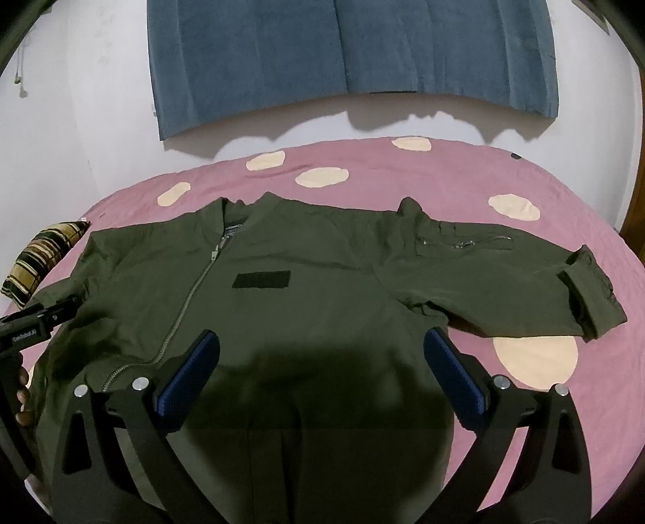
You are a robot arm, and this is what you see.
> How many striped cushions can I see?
one
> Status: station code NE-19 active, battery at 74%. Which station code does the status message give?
The station code is NE-19.
> Does the sleeve at (504,278) or the point at (271,176) sit farther from the camera?
point at (271,176)
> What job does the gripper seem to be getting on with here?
It seems to be laying out or folding a piece of clothing.
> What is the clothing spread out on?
a pink cloth with pale spots
